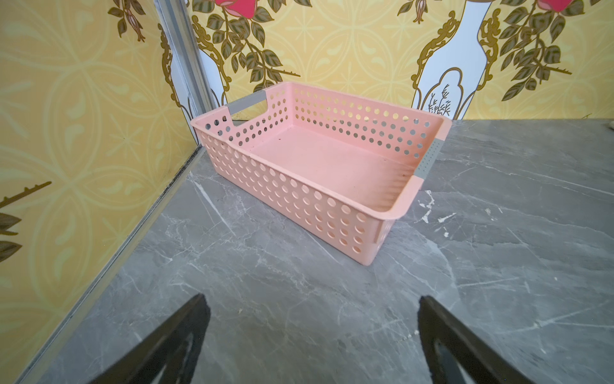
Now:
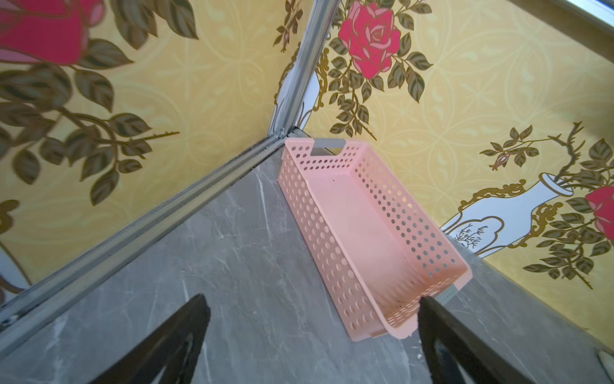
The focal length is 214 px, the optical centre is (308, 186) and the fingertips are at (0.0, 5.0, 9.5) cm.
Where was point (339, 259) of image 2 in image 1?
[313, 198]
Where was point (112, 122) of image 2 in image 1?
out of view
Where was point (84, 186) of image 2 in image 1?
out of view
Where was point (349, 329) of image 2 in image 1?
[355, 255]
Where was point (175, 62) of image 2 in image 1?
out of view
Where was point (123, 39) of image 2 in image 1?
out of view
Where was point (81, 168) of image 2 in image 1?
out of view
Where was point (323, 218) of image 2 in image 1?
[274, 169]
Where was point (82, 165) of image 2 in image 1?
out of view
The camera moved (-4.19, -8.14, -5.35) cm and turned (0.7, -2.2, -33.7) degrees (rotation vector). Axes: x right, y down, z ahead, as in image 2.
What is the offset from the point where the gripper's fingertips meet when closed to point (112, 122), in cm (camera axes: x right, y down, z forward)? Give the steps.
Match in image 1: out of view, so can't triangulate
Depth by eye ≈ 20.9 cm
Right of the camera ≈ -19.2 cm
Down from the camera ≈ -5.8 cm
Offset = (right, down, depth) - fingertips = (-19.2, -5.8, 20.9) - (0.0, 5.0, 9.5) = (-19.2, -10.8, 11.4) cm
Would the fingertips close on that exact spot? no
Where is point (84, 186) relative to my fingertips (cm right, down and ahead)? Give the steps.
Match in image 1: out of view, so can't triangulate
Depth by eye ≈ 21.9 cm
Right of the camera = (x - centre x) * depth / focal length = (84 - 308) * 21.9 / 214 = -22.9 cm
Down from the camera = (y - centre y) * depth / focal length = (186 - 186) * 21.9 / 214 = 0.0 cm
Offset = (right, down, depth) - fingertips = (-22.9, 0.0, 21.9) - (0.0, 5.0, 9.5) = (-22.9, -5.0, 12.4) cm
Would the fingertips close on that exact spot? no
